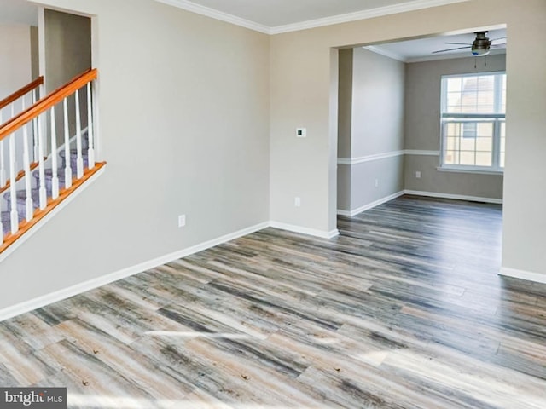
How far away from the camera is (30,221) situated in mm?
3037

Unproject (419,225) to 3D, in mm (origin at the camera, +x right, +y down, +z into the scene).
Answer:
(1995, 285, 5750)

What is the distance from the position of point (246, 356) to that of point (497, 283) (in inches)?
94.0

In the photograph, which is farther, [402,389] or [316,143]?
[316,143]

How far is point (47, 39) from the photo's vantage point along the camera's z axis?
403 cm

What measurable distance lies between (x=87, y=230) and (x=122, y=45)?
5.15 ft

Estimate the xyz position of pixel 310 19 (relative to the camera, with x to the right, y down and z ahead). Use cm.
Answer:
(42, -208, 472)

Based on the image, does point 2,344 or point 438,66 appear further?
point 438,66

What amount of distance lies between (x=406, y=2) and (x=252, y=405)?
380cm

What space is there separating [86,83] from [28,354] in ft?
6.68

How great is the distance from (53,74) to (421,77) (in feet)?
20.3

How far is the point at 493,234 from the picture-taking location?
17.2ft

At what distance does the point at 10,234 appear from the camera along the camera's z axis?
2951mm

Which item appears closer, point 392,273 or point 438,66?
point 392,273

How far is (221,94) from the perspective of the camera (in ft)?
15.0

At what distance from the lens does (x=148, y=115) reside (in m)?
3.82

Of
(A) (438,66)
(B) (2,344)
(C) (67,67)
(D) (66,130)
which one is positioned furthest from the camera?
(A) (438,66)

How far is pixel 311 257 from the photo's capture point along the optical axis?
4.35 m

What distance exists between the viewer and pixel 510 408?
6.62 feet

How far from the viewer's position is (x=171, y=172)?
412 centimetres

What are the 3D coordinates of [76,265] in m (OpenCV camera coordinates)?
(-1.57, 0.49, 3.37)

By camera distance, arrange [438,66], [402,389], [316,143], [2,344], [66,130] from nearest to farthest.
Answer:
[402,389] < [2,344] < [66,130] < [316,143] < [438,66]

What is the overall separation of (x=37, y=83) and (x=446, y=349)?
4.39m
